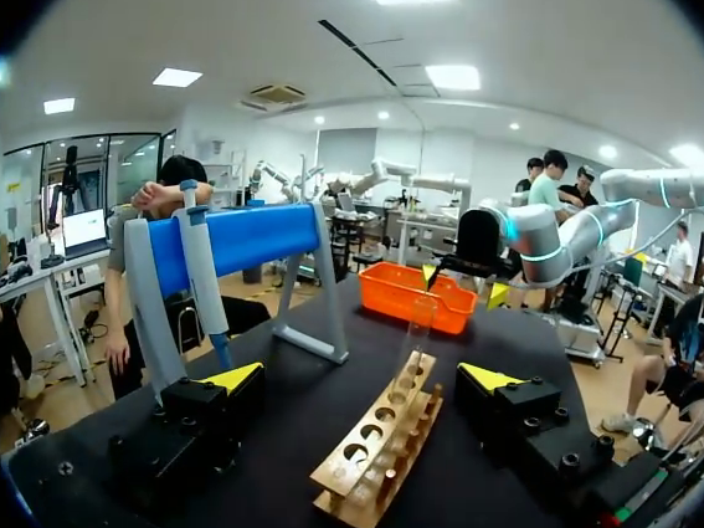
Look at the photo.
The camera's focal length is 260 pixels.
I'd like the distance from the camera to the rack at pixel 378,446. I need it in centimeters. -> 20.1
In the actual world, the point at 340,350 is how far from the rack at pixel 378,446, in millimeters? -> 252
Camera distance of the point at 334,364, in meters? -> 0.444
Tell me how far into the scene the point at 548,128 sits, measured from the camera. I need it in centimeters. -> 285.4
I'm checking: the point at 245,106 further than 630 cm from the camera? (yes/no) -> no
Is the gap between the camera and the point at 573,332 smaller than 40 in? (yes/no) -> no
